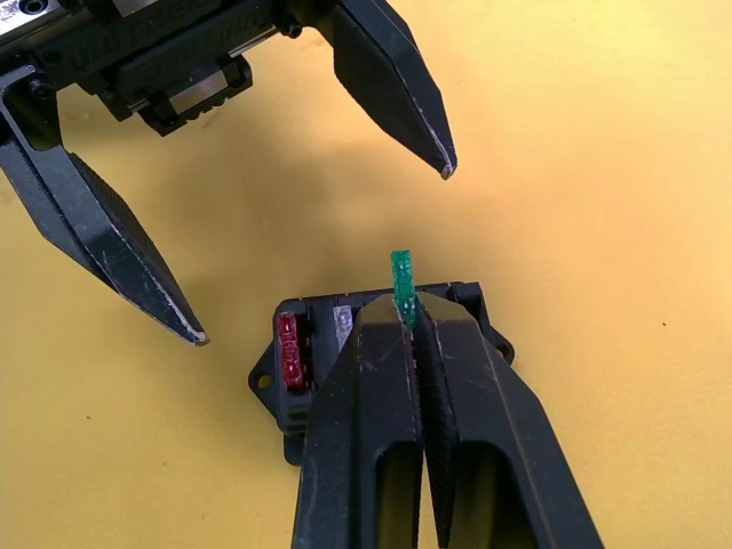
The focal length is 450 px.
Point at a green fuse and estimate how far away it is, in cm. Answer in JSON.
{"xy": [402, 286], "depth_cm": 10.8}
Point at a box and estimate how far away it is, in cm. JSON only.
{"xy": [301, 378], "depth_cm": 12.2}
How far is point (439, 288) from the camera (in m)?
0.141
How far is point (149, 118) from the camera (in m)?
0.133
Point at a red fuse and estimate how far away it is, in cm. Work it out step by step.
Pixel: (288, 351)
Endpoints: (285, 312), (296, 389)
Size in the image = sqrt((296 - 285)**2 + (389 - 312)**2) = 78 px
True size ~ 2.2 cm
Distance from the camera = focal length * true size / size in the image = 450 * 2.2 / 78 = 12.7 cm
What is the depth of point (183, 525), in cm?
12.5
